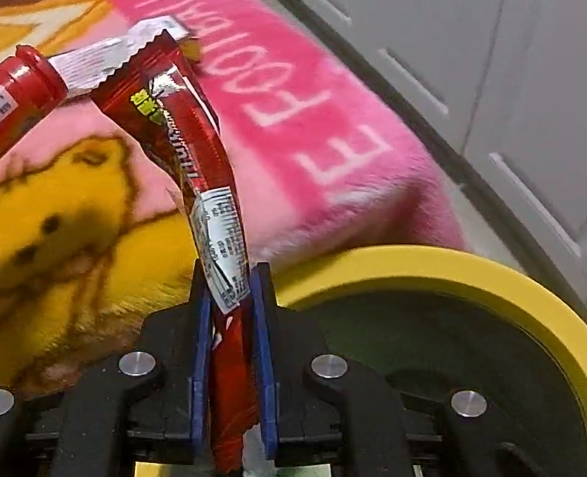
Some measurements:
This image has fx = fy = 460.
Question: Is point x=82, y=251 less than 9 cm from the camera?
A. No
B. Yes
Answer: A

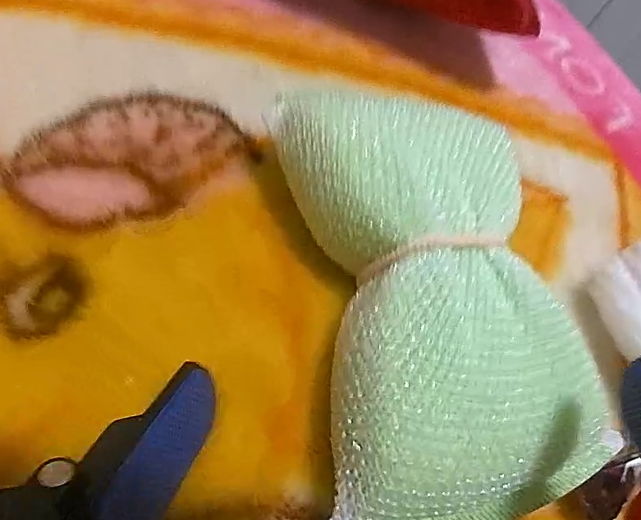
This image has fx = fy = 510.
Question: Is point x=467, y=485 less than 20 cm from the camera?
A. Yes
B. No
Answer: A

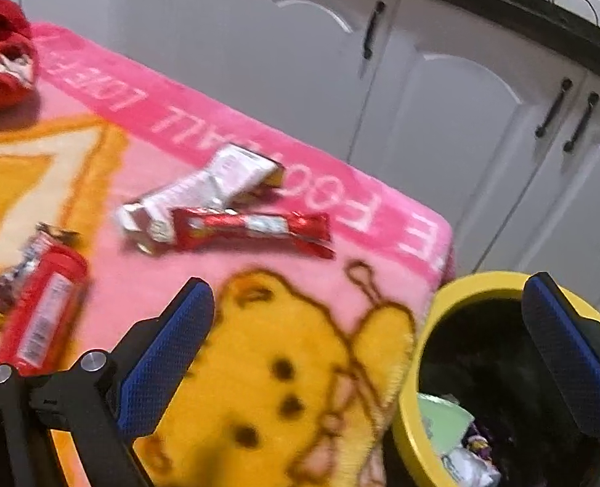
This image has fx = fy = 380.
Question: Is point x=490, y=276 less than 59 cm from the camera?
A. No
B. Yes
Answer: B

